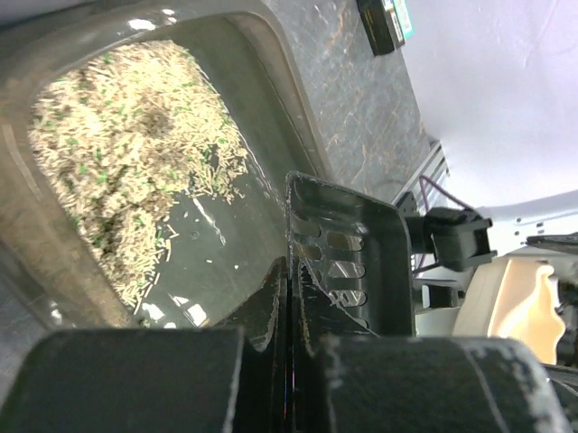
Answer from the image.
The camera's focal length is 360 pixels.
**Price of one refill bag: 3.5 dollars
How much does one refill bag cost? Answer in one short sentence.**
One refill bag costs 3.5 dollars.

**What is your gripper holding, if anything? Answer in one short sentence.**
My gripper is holding a dark scoop with slots in it.

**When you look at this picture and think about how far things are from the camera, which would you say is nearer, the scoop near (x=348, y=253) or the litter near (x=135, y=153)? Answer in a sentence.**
Of the litter near (x=135, y=153) and the scoop near (x=348, y=253), the one nearer the lens is the scoop.

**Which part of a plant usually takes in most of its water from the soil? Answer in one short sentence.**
The roots usually take in most of a plant's water from the soil.

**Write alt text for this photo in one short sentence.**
A dark slotted scoop is held over a grey tray with a pile of pale and green pellets.

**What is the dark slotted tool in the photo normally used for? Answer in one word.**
Scooping

